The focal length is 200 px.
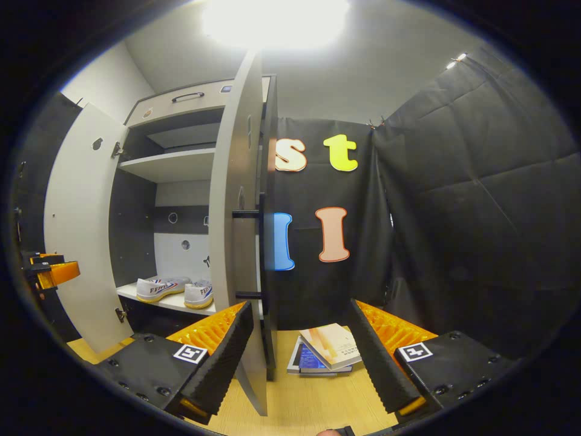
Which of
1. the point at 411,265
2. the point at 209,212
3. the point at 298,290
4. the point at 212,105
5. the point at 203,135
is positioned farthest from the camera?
the point at 298,290

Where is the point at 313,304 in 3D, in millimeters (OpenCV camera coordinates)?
(121, 528, 936)

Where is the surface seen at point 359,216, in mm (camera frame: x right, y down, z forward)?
(371, -10, 999)

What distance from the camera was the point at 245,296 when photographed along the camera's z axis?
0.180 meters

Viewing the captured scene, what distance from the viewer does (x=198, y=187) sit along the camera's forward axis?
673 mm

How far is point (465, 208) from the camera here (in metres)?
0.426

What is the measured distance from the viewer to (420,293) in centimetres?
65.2

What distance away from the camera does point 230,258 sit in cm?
17.5

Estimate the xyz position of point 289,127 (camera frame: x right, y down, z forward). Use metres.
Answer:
(-0.011, -0.614, 1.042)

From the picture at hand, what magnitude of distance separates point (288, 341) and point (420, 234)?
2.531 feet

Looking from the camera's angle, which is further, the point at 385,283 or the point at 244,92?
the point at 385,283

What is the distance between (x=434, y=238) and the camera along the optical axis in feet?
1.956

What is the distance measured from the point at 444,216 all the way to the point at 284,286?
81.6 cm

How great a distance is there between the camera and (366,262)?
95.9 cm

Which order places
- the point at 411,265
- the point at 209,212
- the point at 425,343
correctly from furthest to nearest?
the point at 411,265 > the point at 209,212 > the point at 425,343

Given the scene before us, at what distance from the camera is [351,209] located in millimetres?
1001

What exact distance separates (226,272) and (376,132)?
1227mm

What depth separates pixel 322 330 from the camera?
64.6 cm

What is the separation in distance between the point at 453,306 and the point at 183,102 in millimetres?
1189

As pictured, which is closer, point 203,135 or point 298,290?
point 203,135

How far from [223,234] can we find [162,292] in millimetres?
447

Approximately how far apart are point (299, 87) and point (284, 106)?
279 millimetres

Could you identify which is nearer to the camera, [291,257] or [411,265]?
[411,265]
